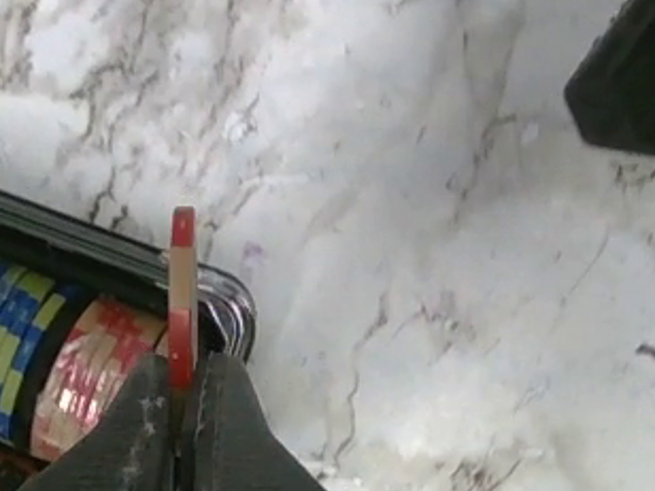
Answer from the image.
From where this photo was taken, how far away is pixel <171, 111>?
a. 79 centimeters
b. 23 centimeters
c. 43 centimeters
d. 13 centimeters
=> b
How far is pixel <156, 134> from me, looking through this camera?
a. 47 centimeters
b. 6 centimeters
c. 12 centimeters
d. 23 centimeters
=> d
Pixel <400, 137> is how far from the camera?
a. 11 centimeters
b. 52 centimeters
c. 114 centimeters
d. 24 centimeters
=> d
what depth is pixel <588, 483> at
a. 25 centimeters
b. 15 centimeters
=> a
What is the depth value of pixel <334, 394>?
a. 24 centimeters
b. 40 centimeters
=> a
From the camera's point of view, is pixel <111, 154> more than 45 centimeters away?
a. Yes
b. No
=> b
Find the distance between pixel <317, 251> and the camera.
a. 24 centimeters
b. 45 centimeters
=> a
